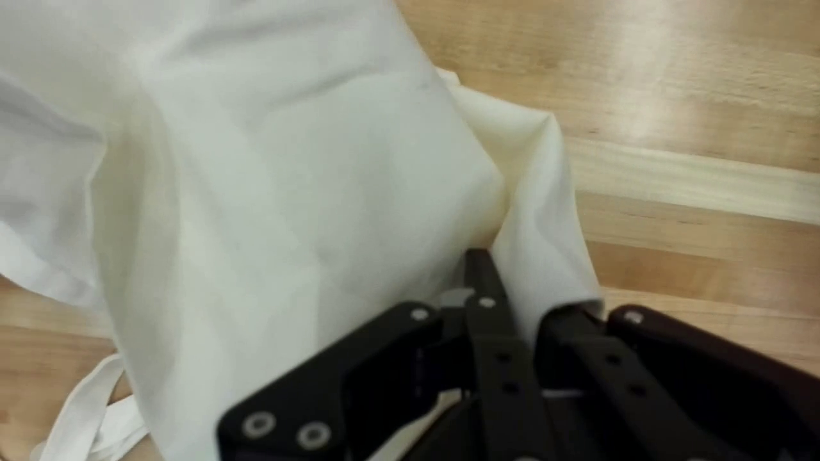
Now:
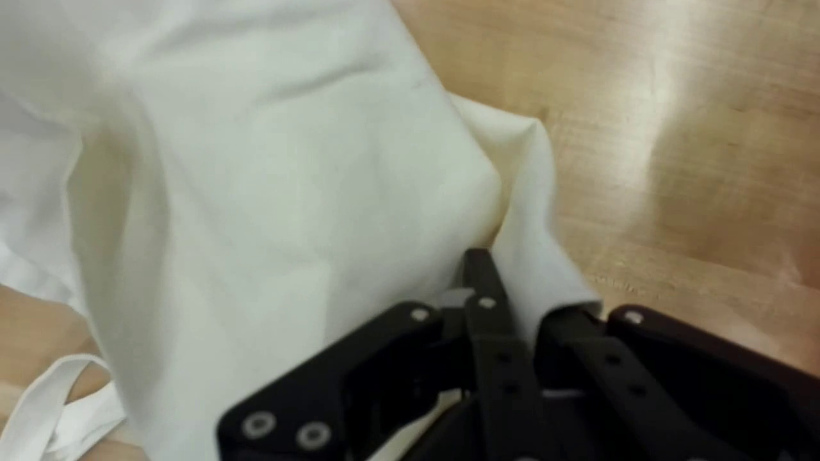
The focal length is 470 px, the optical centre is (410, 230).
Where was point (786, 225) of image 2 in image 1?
out of view
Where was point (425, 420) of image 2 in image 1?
on the gripper
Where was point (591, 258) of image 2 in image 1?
[777, 80]
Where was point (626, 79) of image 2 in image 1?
out of view
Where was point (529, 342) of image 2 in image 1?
on the gripper
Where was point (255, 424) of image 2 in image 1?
on the gripper
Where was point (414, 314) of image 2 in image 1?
on the gripper
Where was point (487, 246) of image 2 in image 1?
moved
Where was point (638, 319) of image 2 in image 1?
on the gripper
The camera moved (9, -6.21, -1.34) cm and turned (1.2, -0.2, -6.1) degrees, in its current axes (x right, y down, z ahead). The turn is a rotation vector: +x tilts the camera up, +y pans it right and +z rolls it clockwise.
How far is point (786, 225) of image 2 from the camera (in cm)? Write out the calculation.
In image 1: out of view, so can't triangulate
Depth by eye ≈ 22.9 cm
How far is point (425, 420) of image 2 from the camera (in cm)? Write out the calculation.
In image 1: it moves with the camera, so can't triangulate
Depth by eye ≈ 12.0 cm
